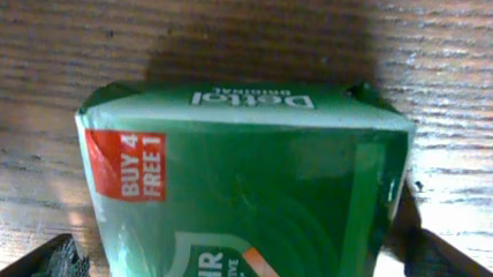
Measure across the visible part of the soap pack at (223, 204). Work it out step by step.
Real size ≈ 5.1 cm
Edges: (93, 204), (399, 204)
Apparent size = 399 - 93 = 306 px
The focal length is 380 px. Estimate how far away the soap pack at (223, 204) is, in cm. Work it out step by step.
Distance = focal length * real size / apparent size = 380 * 5.1 / 306 = 6.3 cm
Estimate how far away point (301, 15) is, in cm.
7.6
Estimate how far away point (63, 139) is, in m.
0.088
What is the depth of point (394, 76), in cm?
8.1
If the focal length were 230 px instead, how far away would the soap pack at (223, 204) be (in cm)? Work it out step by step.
Distance = focal length * real size / apparent size = 230 * 5.1 / 306 = 3.8 cm
